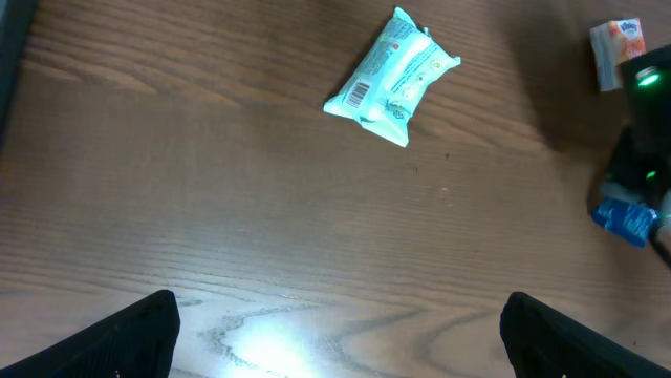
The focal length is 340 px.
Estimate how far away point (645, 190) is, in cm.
28.2
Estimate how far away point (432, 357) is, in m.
0.356
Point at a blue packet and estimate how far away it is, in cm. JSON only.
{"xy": [627, 218], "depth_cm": 36.3}
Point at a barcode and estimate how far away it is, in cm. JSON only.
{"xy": [358, 93], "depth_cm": 31.0}
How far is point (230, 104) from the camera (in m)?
0.316
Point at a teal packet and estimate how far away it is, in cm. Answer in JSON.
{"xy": [406, 62], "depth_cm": 31.6}
